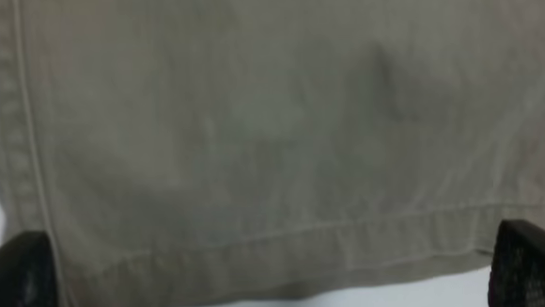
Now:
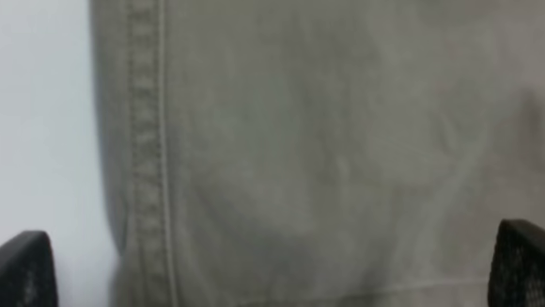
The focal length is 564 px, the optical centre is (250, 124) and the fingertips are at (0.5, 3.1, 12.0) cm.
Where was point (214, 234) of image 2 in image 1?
[89, 196]
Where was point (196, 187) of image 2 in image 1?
[66, 153]
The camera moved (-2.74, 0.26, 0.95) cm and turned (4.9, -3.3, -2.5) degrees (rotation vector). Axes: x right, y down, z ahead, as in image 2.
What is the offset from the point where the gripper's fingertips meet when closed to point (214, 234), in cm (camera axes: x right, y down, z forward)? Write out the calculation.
Same point in image 1: (89, 196)
Lens distortion: small
Without the rotation = (89, 196) rotated by (-4.9, 3.3, 2.5) degrees = (118, 238)
Parallax in x = 118 - 214 = -96 px
Pixels from centre = 118 - 250 = -132 px
Depth = (focal length · move right - pixels from centre · move ahead) / parallax = (564 · (-2.74) - (-132) · 0.95) / (-96) = (-1545.36 - (-125.4)) / (-96) = -1419.96 / (-96) = 14.8 cm
Right of the camera = (x - centre x) · depth / focal length = (214 - 250) · 14.8 / 564 = -0.9 cm
Down from the camera = (y - centre y) · depth / focal length = (234 - 124) · 14.8 / 564 = 2.9 cm
Offset = (right, down, depth) - fingertips = (-0.9, 2.9, 14.8) - (0.5, 3.1, 12.0) = (-1.4, -0.2, 2.8) cm
Between the fingers? no
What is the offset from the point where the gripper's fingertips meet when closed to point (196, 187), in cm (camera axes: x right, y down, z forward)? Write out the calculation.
Same point in image 1: (66, 153)
Lens distortion: small
Without the rotation = (66, 153) rotated by (-4.9, 3.3, 2.5) degrees = (98, 193)
Parallax in x = 98 - 196 = -98 px
Pixels from centre = 98 - 250 = -152 px
Depth = (focal length · move right - pixels from centre · move ahead) / parallax = (564 · (-2.74) - (-152) · 0.95) / (-98) = (-1545.36 - (-144.4)) / (-98) = -1400.96 / (-98) = 14.3 cm
Right of the camera = (x - centre x) · depth / focal length = (196 - 250) · 14.3 / 564 = -1.4 cm
Down from the camera = (y - centre y) · depth / focal length = (187 - 124) · 14.3 / 564 = 1.6 cm
Offset = (right, down, depth) - fingertips = (-1.4, 1.6, 14.3) - (0.5, 3.1, 12.0) = (-1.9, -1.5, 2.3) cm
Between the fingers? no
